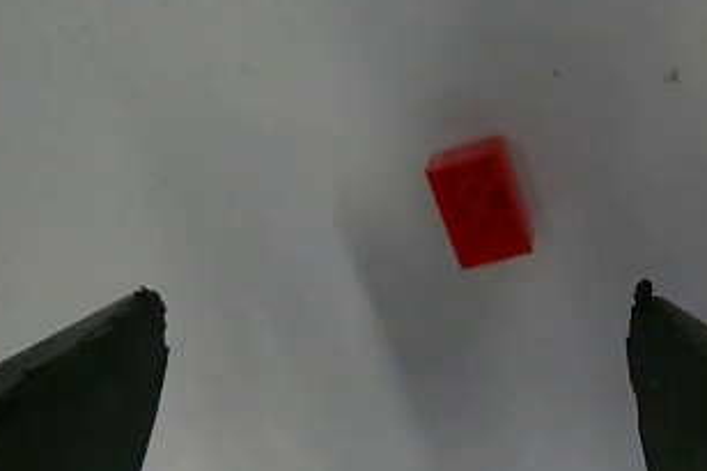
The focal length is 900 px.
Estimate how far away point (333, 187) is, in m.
0.199
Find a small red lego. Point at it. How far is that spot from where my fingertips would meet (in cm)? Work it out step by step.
Where the fingertips would meet: pixel (392, 317), depth ≈ 14.9 cm
Small red lego: pixel (476, 187), depth ≈ 18.6 cm
Forward = object depth − fingertip depth = 18.6 − 14.9 = 3.7 cm
Right of the fingertips ≈ 1.6 cm
Down from the fingertips ≈ -2.2 cm
Distance = √(forward² + right² + down²) = √(3.7² + 1.6² + (-2.2)²) = 4.6 cm
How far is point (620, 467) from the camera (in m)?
0.218
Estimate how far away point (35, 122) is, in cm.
20.4
